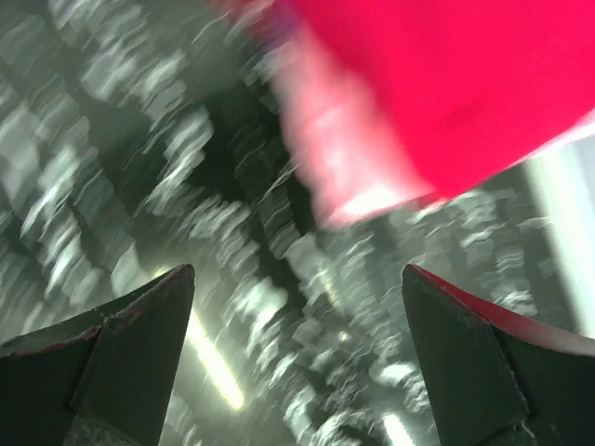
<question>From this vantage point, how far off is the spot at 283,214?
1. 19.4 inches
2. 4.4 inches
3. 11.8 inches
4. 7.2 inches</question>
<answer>3</answer>
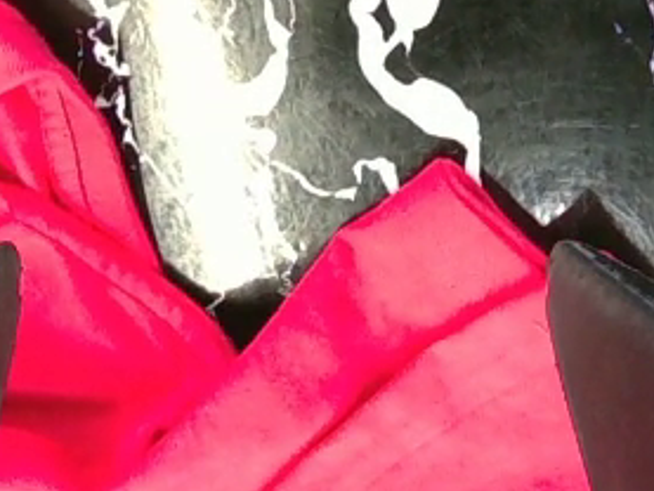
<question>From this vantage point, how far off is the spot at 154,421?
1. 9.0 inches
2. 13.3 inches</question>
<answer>1</answer>
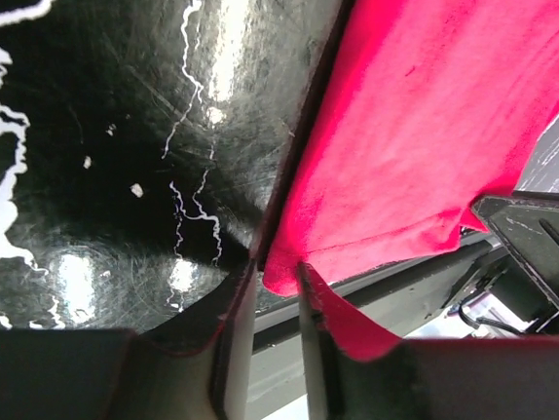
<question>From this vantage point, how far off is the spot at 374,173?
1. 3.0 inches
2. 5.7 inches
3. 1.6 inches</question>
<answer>2</answer>
